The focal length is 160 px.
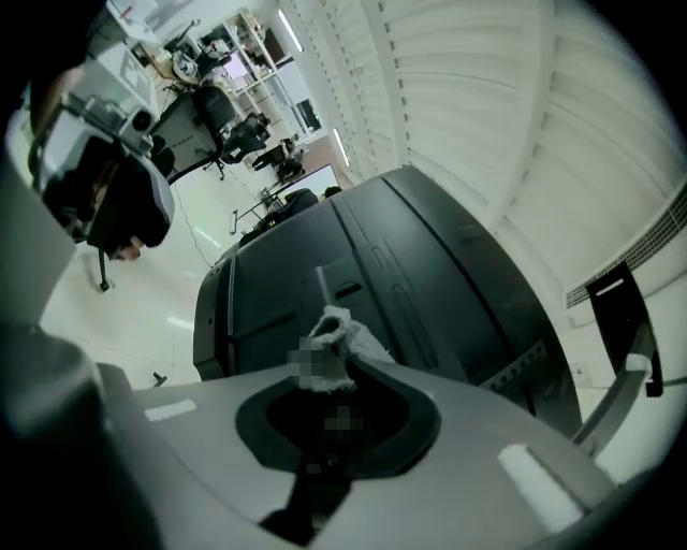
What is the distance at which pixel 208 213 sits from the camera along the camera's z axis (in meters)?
1.749

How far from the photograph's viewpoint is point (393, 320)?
14.2 cm

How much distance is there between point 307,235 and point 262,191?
14.258ft

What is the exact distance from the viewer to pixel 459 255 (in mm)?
236

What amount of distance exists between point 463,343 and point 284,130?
549.1 centimetres

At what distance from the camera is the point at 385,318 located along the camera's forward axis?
144 millimetres

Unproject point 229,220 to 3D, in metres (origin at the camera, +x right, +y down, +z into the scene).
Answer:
(-1.800, -0.882, 2.151)

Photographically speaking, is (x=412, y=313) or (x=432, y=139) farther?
(x=432, y=139)

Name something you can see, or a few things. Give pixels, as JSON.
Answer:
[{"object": "fluffy cloth", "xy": [346, 332]}]

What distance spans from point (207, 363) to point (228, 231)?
244.5 cm

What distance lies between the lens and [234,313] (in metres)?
0.325

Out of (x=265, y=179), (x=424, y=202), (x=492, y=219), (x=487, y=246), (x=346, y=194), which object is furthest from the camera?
(x=265, y=179)

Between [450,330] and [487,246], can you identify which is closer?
[450,330]

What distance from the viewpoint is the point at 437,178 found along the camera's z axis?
184.2cm

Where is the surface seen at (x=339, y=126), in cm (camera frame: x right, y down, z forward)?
(-13.4, -411.5, 348.8)

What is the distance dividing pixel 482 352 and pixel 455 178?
2.173m

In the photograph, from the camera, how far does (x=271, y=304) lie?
0.990 feet

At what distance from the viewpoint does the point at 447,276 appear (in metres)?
0.224
